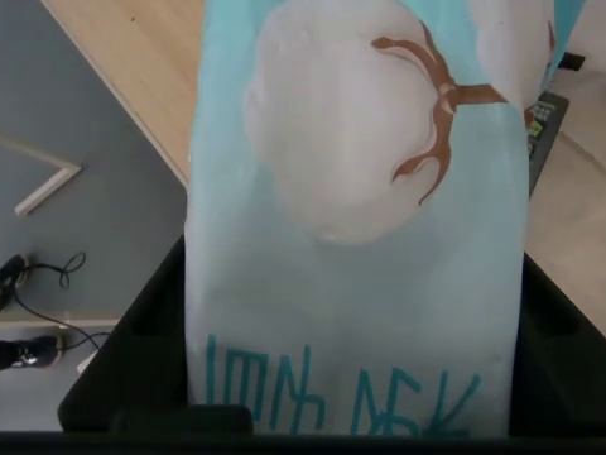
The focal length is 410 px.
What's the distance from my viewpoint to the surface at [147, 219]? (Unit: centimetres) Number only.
134.9
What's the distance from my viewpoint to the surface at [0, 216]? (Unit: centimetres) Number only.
146.9
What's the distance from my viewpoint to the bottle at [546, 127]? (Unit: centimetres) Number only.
22.7
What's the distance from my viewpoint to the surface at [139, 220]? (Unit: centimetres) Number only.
135.5
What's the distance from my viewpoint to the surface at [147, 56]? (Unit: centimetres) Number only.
35.8
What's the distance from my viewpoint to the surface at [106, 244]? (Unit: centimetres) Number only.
136.4
